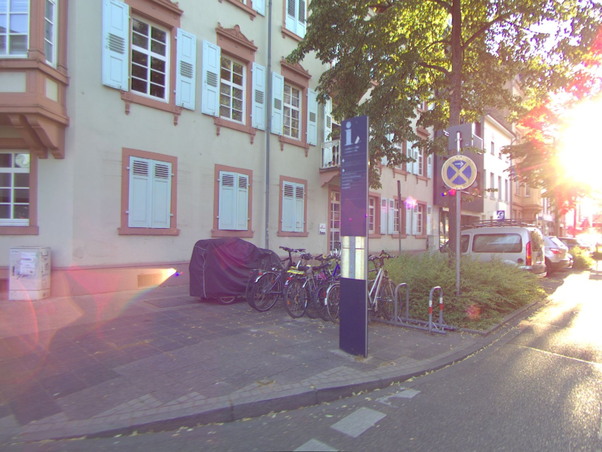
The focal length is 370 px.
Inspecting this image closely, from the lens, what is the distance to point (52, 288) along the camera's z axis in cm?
788

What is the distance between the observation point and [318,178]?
13.8 meters

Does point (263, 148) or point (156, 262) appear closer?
point (156, 262)

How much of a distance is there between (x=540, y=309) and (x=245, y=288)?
605 centimetres

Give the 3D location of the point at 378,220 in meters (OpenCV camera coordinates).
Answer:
(3.56, -0.23, 16.91)

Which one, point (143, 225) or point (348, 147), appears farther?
point (143, 225)

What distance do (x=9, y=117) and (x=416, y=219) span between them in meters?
17.8

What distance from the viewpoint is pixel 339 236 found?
465 centimetres

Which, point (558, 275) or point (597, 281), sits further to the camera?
point (558, 275)

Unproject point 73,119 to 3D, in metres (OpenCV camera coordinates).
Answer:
(-4.79, -2.16, 7.95)

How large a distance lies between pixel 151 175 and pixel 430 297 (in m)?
6.94

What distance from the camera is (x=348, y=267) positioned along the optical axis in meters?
4.55

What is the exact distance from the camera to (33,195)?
7978 millimetres

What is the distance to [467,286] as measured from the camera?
22.0ft

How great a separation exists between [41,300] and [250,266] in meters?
4.23

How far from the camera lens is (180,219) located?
9.78 metres

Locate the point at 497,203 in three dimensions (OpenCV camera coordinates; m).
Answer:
(16.26, -1.82, 30.28)

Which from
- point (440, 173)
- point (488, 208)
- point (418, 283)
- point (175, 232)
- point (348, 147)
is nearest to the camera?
point (348, 147)

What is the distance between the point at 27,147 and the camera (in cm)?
794

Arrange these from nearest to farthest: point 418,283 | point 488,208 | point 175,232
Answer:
point 418,283 < point 175,232 < point 488,208

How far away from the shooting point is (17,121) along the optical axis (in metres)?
7.29

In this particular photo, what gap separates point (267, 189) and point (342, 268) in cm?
770

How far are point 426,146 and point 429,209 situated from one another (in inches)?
407
